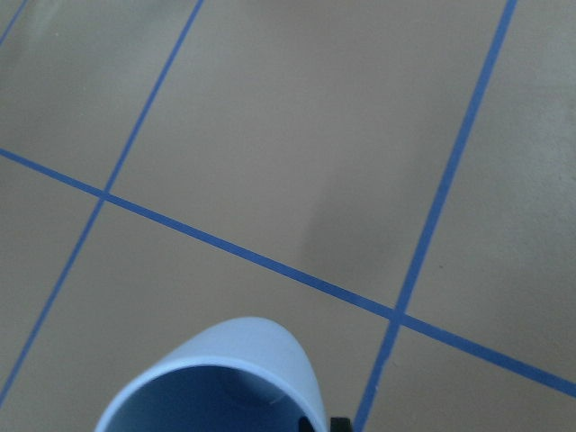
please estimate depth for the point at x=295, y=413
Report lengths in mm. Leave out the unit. 199
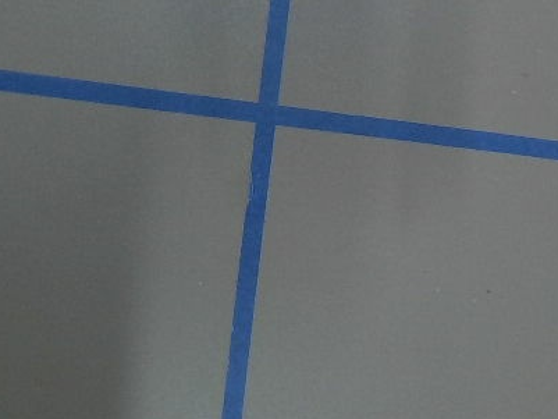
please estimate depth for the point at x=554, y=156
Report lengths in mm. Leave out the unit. 338
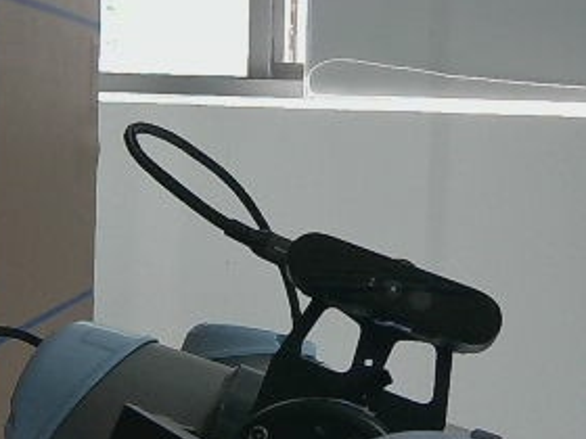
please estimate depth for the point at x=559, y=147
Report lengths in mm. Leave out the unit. 2540
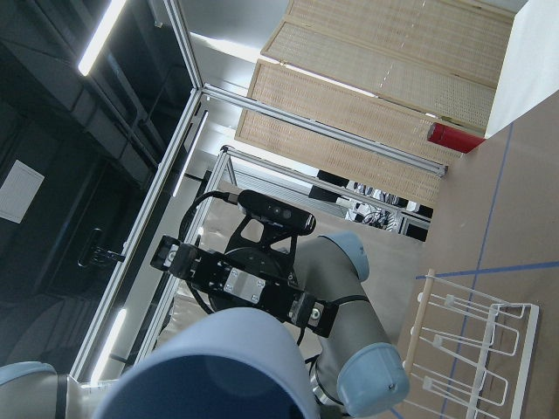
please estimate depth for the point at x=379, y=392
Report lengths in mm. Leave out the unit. 424
